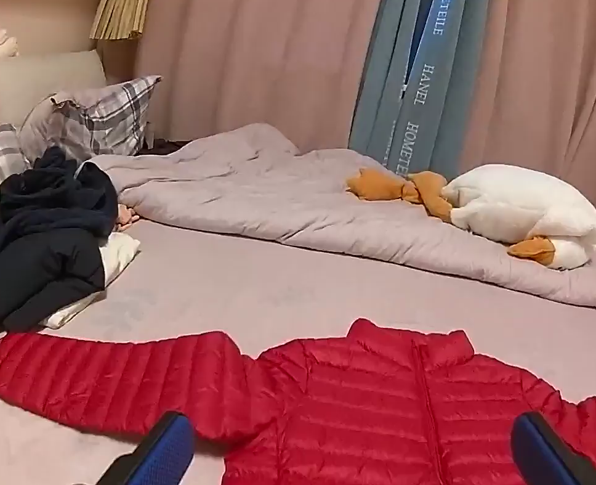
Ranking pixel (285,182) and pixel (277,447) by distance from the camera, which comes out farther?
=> pixel (285,182)
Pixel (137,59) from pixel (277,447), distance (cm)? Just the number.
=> 171.0
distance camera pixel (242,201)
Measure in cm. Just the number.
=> 93.4
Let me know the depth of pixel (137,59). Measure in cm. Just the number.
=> 147.6
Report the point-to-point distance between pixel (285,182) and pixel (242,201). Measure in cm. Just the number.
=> 25.6
